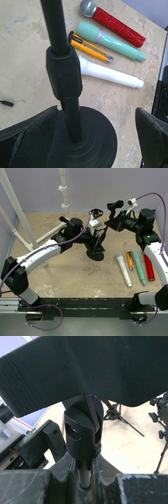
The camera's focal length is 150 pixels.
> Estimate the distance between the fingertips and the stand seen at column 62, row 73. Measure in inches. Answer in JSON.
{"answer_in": 2.3}
